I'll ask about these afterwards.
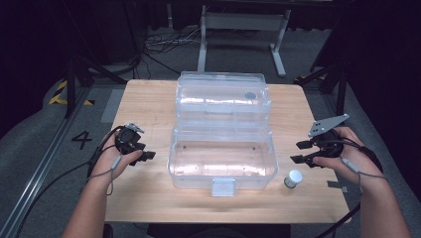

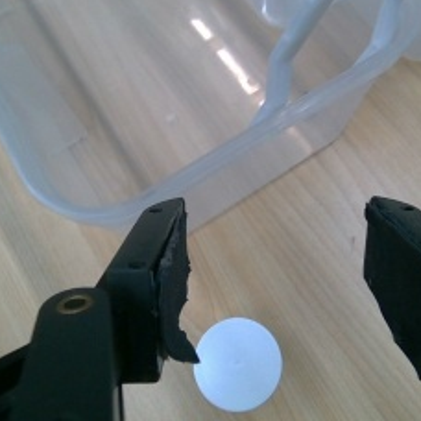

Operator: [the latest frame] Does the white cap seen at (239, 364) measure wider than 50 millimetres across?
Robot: No
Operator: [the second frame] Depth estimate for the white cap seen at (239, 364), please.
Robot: 176 millimetres
